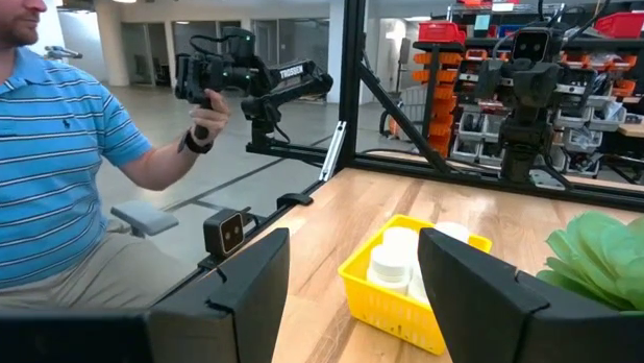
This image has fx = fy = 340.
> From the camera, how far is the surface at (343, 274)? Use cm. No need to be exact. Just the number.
31
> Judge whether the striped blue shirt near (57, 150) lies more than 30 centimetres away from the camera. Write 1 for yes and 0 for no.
1
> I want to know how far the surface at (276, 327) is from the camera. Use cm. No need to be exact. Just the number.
9
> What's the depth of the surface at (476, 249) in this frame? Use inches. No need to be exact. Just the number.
3
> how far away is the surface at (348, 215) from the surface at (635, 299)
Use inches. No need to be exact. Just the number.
16
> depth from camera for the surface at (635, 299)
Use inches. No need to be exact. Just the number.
6
